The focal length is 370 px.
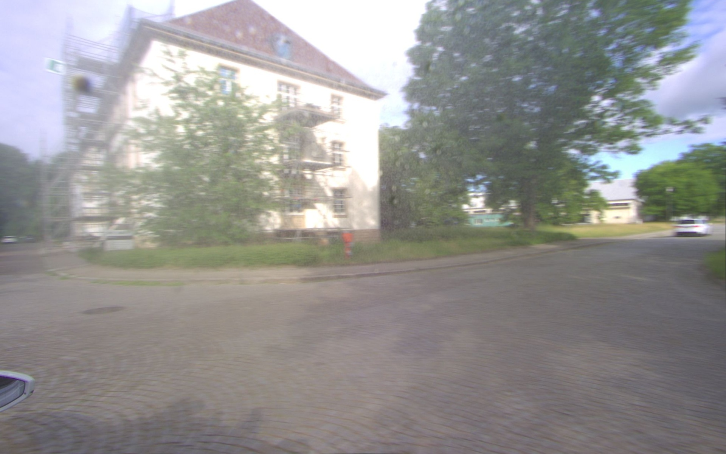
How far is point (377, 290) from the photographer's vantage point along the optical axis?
332 inches

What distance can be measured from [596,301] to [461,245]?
38.2 feet

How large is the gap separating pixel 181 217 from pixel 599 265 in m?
15.6

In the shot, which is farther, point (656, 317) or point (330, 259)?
point (330, 259)

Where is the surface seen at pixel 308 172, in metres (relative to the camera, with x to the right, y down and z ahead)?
(-3.97, -4.28, 26.89)

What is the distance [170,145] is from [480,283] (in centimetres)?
1422

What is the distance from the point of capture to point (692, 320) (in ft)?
18.2

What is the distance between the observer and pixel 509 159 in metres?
21.8

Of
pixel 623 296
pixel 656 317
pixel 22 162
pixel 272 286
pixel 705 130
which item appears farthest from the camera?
pixel 22 162

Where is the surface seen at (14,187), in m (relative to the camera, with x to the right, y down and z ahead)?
(-71.61, -9.11, 76.16)

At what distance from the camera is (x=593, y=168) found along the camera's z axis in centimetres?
2611

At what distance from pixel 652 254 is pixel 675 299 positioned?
1060 centimetres

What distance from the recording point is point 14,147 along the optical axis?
79284mm

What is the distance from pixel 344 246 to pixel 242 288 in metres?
6.42

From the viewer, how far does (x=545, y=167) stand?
23.6 metres

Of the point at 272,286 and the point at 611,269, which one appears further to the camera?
the point at 611,269

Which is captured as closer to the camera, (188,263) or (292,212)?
(188,263)

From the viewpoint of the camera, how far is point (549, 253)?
17851 millimetres

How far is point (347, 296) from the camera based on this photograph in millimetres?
7754

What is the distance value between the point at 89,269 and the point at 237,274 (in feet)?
24.0

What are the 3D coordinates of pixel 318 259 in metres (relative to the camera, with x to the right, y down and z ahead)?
(-1.67, 0.93, 13.93)

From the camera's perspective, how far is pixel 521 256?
16.9 m

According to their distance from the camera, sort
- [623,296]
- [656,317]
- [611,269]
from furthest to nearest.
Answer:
[611,269] → [623,296] → [656,317]
